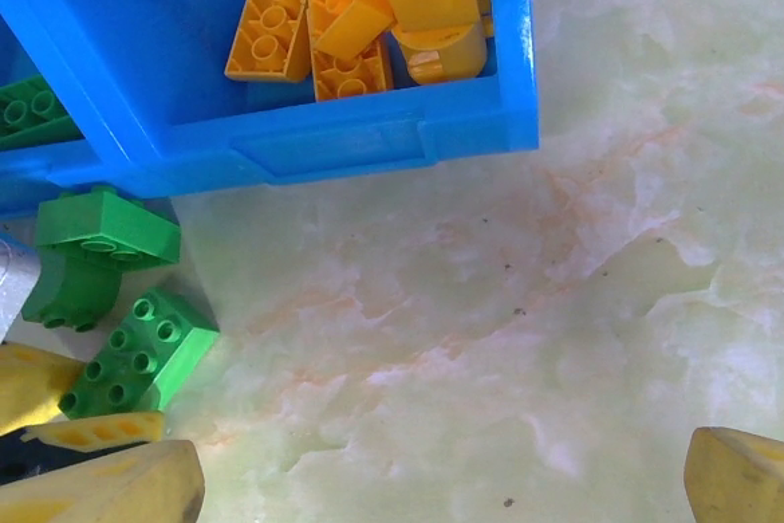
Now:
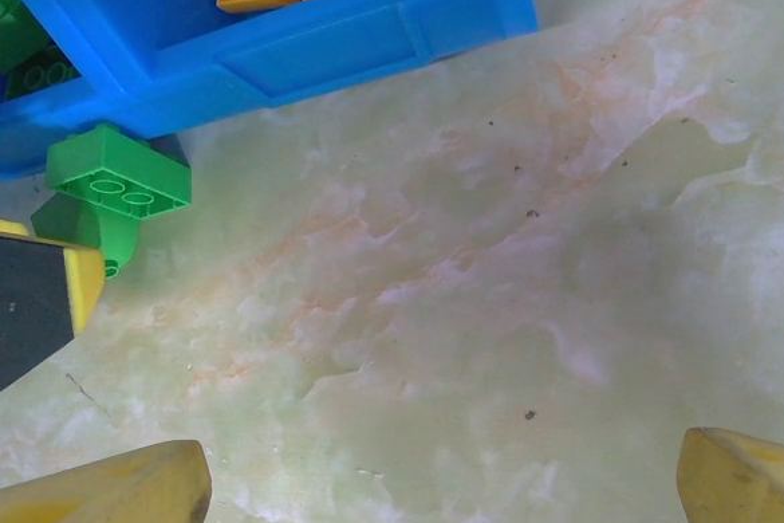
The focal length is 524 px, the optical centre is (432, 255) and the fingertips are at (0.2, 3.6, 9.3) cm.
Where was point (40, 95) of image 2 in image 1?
[36, 152]
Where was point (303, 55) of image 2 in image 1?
[317, 149]
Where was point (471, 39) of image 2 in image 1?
[477, 151]
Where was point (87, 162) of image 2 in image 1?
[84, 227]
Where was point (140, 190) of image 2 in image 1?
[130, 250]
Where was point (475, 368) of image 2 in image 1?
[459, 453]
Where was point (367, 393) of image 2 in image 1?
[353, 470]
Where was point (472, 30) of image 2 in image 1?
[480, 144]
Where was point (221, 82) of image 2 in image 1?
[233, 164]
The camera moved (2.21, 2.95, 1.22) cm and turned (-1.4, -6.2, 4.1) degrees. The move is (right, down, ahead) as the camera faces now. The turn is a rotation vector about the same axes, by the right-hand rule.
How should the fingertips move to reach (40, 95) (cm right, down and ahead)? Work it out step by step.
Same point in image 1: (36, 152)
Lens distortion: small
Without the rotation = (36, 152) rotated by (1.4, 6.2, -4.1) degrees = (111, 171)
Disparity in y = 171 - 95 = 76 px
Pixels from centre = 171 - 255 = -84 px
Depth = (focal length * move down - pixels from centre * move ahead) / disparity = (524 * 2.95 - (-84) * 1.22) / 76 = (1545.8 - (-102.48)) / 76 = 1648.28 / 76 = 21.7 cm
Right of the camera ~ -16.5 cm
Down from the camera ~ -6.7 cm
Offset = (right, down, depth) - fingertips = (-16.5, -6.7, 21.7) - (0.2, 3.6, 9.3) = (-16.7, -10.3, 12.4) cm
Would closing now pinch that exact spot? no
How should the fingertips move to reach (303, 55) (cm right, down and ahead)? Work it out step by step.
Same point in image 1: (317, 149)
Lens distortion: small
Without the rotation = (317, 149) rotated by (1.4, 6.2, -4.1) degrees = (367, 144)
Disparity in y = 144 - 55 = 89 px
Pixels from centre = 144 - 255 = -111 px
Depth = (focal length * move down - pixels from centre * move ahead) / disparity = (524 * 2.95 - (-111) * 1.22) / 89 = (1545.8 - (-135.42)) / 89 = 1681.22 / 89 = 18.9 cm
Right of the camera = (x - centre x) * depth / focal length = (303 - 432) * 18.9 / 524 = -4.7 cm
Down from the camera = (y - centre y) * depth / focal length = (55 - 255) * 18.9 / 524 = -7.2 cm
Offset = (right, down, depth) - fingertips = (-4.7, -7.2, 18.9) - (0.2, 3.6, 9.3) = (-4.9, -10.8, 9.6) cm
Would closing now pinch that exact spot? no
